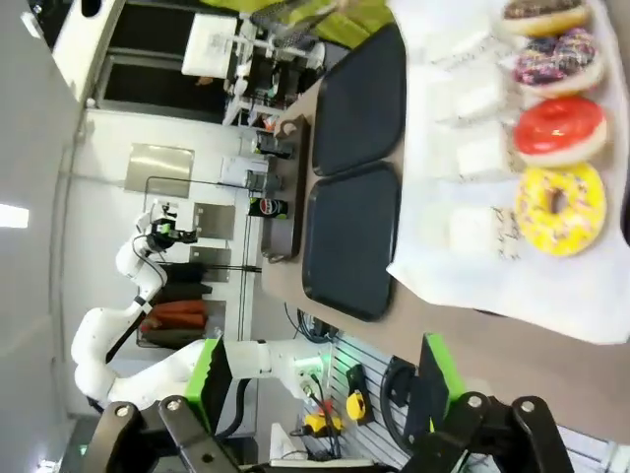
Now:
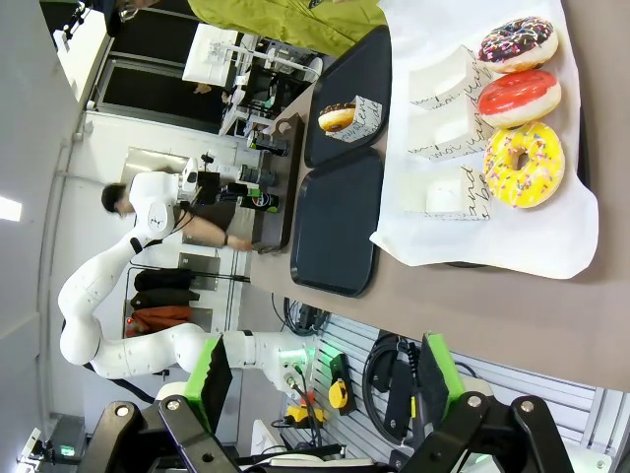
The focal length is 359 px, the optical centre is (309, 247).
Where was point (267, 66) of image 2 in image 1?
[268, 55]
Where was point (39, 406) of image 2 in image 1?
[57, 408]
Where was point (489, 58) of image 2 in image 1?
[525, 81]
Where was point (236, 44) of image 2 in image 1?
[236, 34]
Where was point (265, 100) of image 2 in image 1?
[268, 88]
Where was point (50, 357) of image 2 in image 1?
[66, 359]
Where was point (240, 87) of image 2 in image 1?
[242, 77]
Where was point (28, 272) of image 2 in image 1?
[38, 276]
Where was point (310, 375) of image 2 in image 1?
[326, 383]
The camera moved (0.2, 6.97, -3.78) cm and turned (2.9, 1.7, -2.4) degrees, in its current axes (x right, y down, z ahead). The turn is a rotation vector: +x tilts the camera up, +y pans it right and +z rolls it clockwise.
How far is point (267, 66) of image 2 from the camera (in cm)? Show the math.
Match in image 1: (268, 55)
Lens distortion: too large to triangulate
Depth by eye ≈ 290.5 cm
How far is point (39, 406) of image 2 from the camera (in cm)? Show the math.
Match in image 1: (57, 408)
Lens distortion: too large to triangulate
Depth by eye ≈ 325.0 cm
